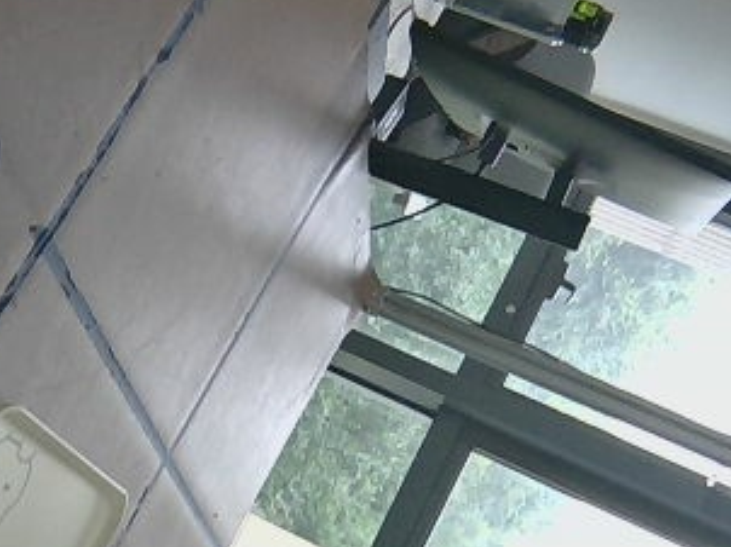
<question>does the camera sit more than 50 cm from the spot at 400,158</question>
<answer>Yes.</answer>
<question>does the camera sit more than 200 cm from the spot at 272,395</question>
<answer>No.</answer>
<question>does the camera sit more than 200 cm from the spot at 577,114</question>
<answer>No.</answer>
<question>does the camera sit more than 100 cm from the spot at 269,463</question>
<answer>Yes.</answer>
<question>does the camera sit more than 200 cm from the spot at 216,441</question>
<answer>No.</answer>
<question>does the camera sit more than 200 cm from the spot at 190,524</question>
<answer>No.</answer>
